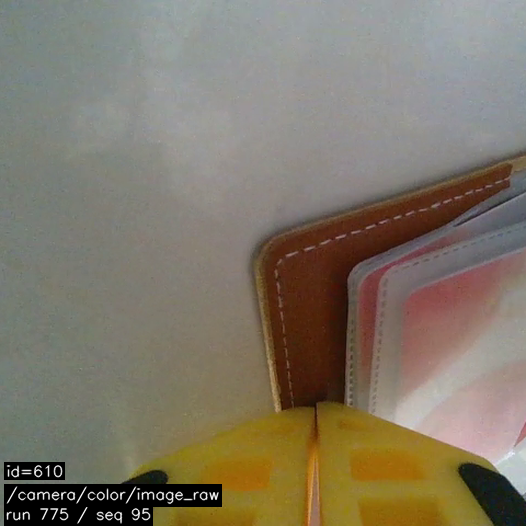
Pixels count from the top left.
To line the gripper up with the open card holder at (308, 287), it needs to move 0.1 cm to the left.
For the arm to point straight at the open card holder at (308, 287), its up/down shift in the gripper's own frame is 3.7 cm up.
